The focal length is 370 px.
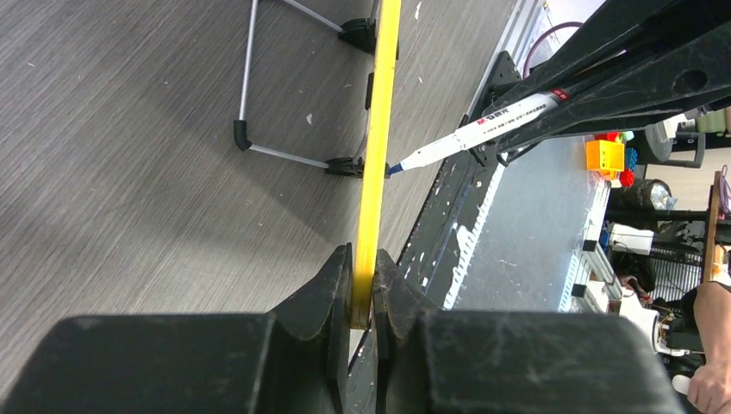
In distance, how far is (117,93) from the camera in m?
0.267

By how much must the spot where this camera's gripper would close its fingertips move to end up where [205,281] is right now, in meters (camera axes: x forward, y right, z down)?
(0.159, -0.130, 0.042)

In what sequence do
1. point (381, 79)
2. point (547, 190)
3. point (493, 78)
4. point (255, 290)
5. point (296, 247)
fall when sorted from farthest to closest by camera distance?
point (547, 190), point (493, 78), point (296, 247), point (255, 290), point (381, 79)

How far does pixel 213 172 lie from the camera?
31.2cm

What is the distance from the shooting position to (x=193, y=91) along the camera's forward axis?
302 millimetres

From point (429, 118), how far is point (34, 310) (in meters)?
0.437

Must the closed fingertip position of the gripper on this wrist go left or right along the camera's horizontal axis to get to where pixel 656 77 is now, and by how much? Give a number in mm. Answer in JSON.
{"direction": "right", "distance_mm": 109}

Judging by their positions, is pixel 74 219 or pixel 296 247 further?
pixel 296 247

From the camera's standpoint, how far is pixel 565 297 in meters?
0.789

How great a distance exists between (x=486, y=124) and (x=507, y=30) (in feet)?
1.854

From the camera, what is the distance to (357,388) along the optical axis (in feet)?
1.362

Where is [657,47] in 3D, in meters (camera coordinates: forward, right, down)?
(0.155, 0.123, -0.068)

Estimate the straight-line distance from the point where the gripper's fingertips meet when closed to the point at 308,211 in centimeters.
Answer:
23.0

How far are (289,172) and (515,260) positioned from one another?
45.6 centimetres

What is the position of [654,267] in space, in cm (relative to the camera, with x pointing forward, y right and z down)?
(340.5, 267.9, 54.0)

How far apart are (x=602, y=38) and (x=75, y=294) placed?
1.099 feet

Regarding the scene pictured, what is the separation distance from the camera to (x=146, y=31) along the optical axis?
10.98 inches

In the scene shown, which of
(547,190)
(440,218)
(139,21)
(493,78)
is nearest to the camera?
(139,21)

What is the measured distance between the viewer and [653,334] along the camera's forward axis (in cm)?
88.9

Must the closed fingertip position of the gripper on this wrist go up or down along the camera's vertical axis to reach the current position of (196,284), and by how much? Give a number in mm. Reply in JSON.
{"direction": "down", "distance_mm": 43}

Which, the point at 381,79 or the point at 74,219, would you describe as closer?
the point at 381,79

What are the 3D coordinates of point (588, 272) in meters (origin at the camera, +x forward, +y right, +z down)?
(0.873, 0.528, 0.148)

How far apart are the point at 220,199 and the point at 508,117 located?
24.2 cm

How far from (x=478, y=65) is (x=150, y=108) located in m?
0.468

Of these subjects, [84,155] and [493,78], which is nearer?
[84,155]

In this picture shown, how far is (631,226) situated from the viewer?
3.258m

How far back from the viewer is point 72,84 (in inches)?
9.86
